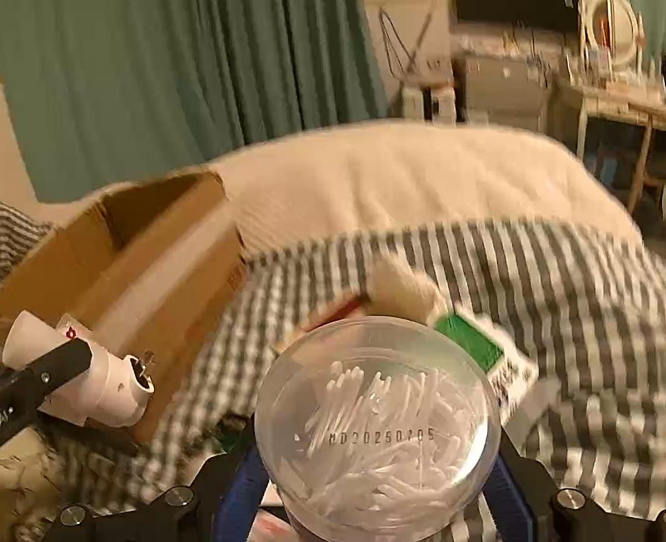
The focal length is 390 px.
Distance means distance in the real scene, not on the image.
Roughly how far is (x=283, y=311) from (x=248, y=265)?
110 millimetres

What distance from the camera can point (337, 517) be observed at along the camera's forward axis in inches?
2.99

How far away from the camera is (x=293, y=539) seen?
0.176 m

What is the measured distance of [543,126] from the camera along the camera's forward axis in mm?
1841

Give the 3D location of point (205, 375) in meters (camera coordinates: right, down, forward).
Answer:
(-0.127, 0.099, 0.355)

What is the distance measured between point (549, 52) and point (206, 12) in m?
2.024

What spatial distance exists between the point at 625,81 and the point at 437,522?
7.898 ft

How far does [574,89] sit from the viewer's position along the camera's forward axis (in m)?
1.567

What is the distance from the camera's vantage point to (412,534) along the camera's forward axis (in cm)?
7.5

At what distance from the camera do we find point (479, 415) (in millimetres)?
87

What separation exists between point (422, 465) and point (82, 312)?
9.88 inches

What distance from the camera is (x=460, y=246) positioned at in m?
0.376

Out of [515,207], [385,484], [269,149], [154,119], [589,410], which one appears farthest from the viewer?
[154,119]

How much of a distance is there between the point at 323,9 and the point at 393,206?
2030mm

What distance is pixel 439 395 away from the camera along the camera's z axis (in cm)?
9.2

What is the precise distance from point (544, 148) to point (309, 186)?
1.413 ft

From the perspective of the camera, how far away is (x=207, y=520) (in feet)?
0.221

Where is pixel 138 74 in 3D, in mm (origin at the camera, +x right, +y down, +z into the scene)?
(-887, -905, 1424)

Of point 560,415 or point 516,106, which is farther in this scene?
point 516,106

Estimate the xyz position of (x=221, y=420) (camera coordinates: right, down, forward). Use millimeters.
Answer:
(-98, 125, 306)

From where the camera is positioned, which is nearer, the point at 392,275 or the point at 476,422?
the point at 476,422

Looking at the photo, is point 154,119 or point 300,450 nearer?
point 300,450

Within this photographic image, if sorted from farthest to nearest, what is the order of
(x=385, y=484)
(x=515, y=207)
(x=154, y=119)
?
1. (x=154, y=119)
2. (x=515, y=207)
3. (x=385, y=484)
